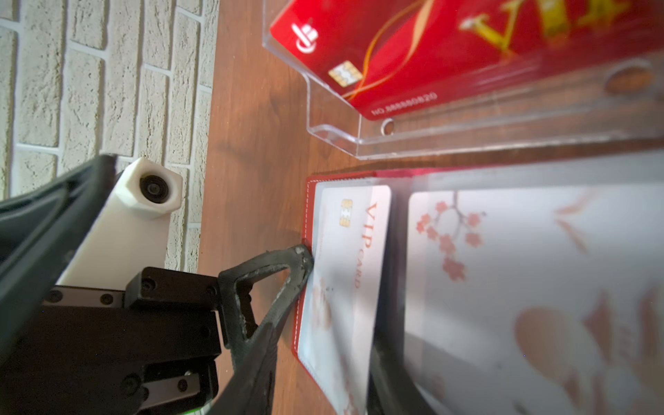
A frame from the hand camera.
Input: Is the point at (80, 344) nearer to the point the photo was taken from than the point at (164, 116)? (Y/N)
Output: Y
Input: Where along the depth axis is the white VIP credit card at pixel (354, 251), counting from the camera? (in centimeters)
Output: roughly 9.8 cm
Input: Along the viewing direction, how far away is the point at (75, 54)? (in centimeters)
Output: roughly 36.9 cm
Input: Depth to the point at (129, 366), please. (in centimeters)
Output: roughly 10.3 cm
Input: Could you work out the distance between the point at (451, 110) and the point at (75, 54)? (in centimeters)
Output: roughly 55.4 cm
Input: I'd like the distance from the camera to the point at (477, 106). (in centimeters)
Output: roughly 7.4 cm
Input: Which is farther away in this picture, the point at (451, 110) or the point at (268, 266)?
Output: the point at (268, 266)
